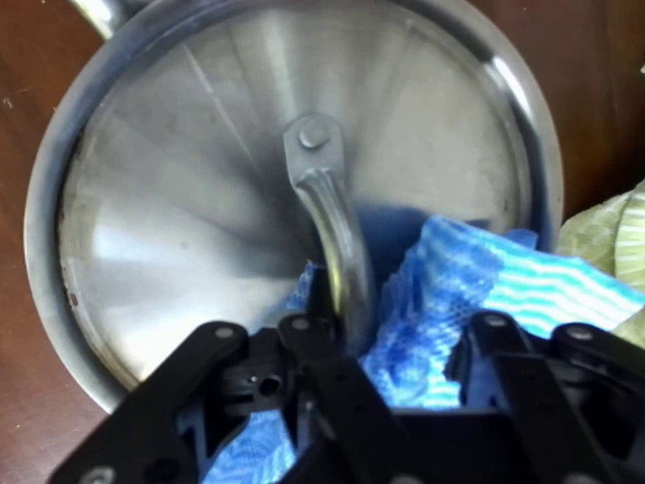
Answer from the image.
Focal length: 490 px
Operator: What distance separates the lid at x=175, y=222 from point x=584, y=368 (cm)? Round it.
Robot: 12
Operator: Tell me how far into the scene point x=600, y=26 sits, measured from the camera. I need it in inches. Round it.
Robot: 11
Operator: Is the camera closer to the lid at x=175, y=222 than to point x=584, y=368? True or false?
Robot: False.
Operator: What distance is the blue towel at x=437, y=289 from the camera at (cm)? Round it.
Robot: 15
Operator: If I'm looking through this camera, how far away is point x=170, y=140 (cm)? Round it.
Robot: 15
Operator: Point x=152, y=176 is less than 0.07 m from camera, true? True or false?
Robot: False.
